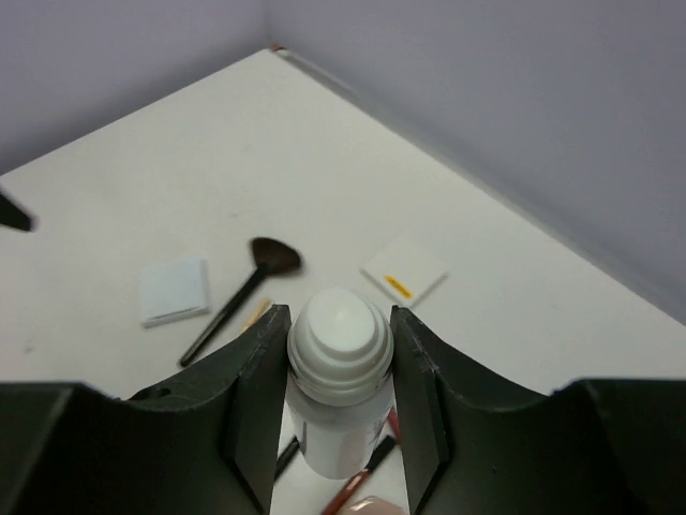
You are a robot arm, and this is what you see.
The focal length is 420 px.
please estimate depth for the white-capped bottle at pixel (x=340, y=348)
A: 23.9 cm
B: 3.0 cm
C: 12.0 cm
D: 6.0 cm
Answer: C: 12.0 cm
Estimate the camera's range to pixel (x=330, y=248).
A: 53.6 cm
B: 25.1 cm
C: 17.1 cm
D: 36.7 cm
Answer: A: 53.6 cm
Am I right that pixel (x=428, y=181) is closer to the camera than pixel (x=299, y=260), or not?
A: Yes
B: No
Answer: B: No
Pixel (x=543, y=274) is how far from the camera?
A: 83.1 cm
B: 52.6 cm
Answer: B: 52.6 cm
Of the two, pixel (x=525, y=100) and pixel (x=58, y=93), which is closest to the camera?
A: pixel (x=58, y=93)
B: pixel (x=525, y=100)
Answer: B: pixel (x=525, y=100)
